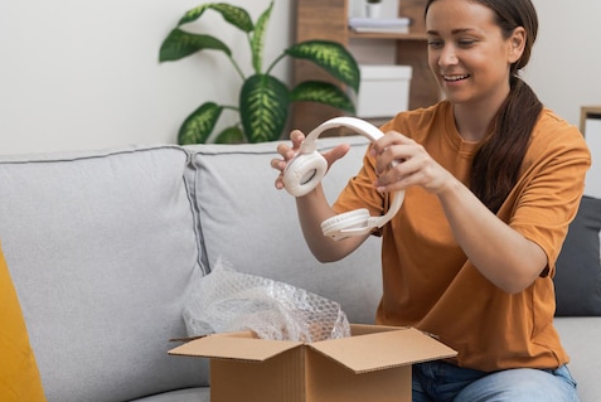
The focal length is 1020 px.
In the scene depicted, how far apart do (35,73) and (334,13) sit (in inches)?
49.4

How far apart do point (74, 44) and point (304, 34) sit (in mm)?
1034

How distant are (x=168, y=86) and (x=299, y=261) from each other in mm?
1882

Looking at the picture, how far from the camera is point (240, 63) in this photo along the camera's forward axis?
160 inches

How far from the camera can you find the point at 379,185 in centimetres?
148

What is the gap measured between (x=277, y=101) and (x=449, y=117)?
1.92 metres

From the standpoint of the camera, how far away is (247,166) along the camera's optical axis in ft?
6.90

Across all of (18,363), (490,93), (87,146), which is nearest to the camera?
(18,363)

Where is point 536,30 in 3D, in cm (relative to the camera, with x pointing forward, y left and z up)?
(182, -42, 30)

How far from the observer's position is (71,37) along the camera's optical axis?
3.47m

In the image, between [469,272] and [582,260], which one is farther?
[582,260]

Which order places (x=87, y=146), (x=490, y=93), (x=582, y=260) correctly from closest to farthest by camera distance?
(x=490, y=93), (x=582, y=260), (x=87, y=146)

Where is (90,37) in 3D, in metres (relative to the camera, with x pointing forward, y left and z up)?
(3.52, 0.72, 0.56)

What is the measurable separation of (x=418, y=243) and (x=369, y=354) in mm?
361

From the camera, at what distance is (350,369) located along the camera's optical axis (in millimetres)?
1395

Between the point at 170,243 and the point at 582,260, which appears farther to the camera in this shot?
the point at 582,260

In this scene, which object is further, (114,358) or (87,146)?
(87,146)

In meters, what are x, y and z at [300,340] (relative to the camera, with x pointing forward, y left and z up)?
(1.56, 0.00, -0.21)

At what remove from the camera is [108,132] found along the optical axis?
11.9 feet

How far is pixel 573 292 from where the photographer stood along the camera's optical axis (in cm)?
238

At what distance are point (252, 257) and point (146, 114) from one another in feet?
6.12

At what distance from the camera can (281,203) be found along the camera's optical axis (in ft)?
6.88

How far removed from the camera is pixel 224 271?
6.03 feet
